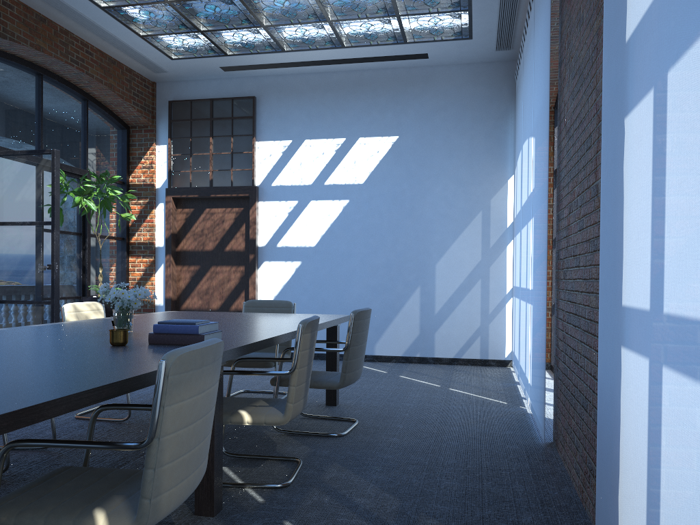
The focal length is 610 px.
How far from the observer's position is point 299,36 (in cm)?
720

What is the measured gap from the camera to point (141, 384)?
82.0 inches

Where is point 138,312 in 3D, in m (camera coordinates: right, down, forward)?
(-3.14, 0.39, 8.98)

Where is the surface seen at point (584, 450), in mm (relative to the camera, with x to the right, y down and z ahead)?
(1188, 827, 3064)

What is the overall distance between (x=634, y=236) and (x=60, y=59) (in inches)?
276

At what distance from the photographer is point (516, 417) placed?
5.06m

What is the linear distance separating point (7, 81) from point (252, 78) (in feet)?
10.3

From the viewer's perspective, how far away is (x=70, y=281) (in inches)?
308

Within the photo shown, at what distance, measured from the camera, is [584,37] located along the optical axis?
10.6 feet

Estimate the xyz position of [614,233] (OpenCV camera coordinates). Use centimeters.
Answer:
(93, -19, 213)

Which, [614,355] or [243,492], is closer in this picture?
[614,355]

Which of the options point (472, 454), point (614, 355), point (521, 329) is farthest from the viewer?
point (521, 329)

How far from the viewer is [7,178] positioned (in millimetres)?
6446

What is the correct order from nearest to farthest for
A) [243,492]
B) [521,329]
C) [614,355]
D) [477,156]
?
1. [614,355]
2. [243,492]
3. [521,329]
4. [477,156]

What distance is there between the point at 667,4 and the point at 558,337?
9.17 ft

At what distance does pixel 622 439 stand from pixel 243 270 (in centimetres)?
724

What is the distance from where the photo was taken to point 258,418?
330 cm

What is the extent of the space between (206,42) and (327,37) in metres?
1.49

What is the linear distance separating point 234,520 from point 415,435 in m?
1.88

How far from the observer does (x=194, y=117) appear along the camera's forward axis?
8.77 metres

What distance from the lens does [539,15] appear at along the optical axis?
4857 millimetres

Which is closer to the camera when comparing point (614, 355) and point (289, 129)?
point (614, 355)

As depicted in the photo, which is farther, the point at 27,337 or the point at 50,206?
the point at 50,206
